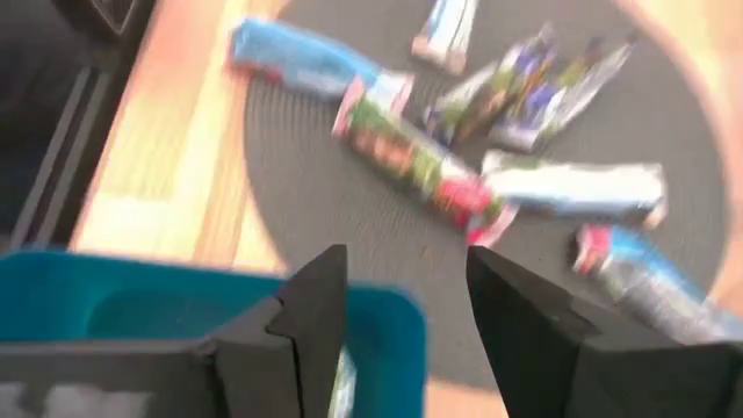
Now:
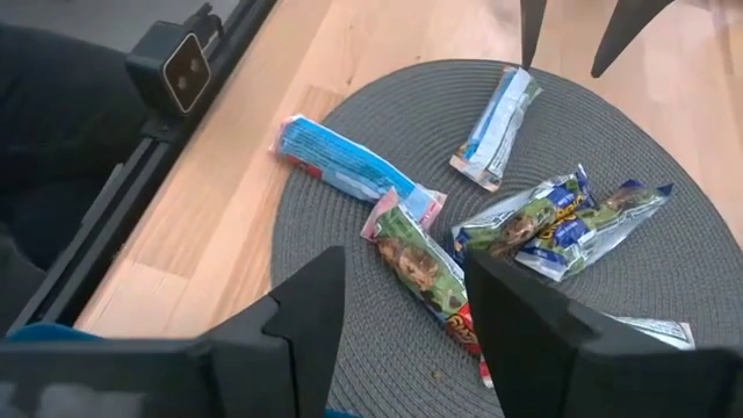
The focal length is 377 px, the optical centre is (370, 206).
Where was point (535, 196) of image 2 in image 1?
[502, 65]
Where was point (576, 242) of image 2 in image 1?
[547, 103]
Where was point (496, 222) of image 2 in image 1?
[466, 97]
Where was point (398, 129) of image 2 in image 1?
[353, 19]
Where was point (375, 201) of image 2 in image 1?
[342, 93]
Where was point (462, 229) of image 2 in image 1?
[433, 108]
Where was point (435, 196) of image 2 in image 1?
[403, 79]
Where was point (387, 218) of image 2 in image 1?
[356, 109]
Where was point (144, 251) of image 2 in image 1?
[113, 188]
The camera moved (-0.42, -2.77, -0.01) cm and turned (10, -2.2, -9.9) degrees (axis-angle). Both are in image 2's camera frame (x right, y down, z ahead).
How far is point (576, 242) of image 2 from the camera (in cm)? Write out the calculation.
In image 1: (547, 103)
Lens distortion: small
Without the rotation = (547, 103) rotated by (-10, 2.2, 9.9) degrees = (570, 202)
Parallax in y = 202 - 242 = -40 px
Pixels from centre = 202 - 206 = -4 px
Depth = (focal length · move down - pixels from centre · move ahead) / parallax = (377 · (-2.77) - (-4) · (-0.01)) / (-40) = (-1044.29 - 0.04) / (-40) = -1044.33 / (-40) = 26.1 cm
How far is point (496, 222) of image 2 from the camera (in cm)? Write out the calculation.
In image 1: (466, 97)
Lens distortion: small
Without the rotation = (466, 97) rotated by (-10, 2.2, 9.9) degrees = (490, 183)
Parallax in y = 183 - 222 = -39 px
Pixels from centre = 183 - 206 = -23 px
Depth = (focal length · move down - pixels from centre · move ahead) / parallax = (377 · (-2.77) - (-23) · (-0.01)) / (-39) = (-1044.29 - 0.23) / (-39) = -1044.52 / (-39) = 26.8 cm
